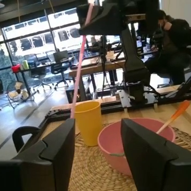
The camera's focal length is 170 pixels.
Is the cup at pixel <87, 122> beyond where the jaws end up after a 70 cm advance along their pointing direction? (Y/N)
N
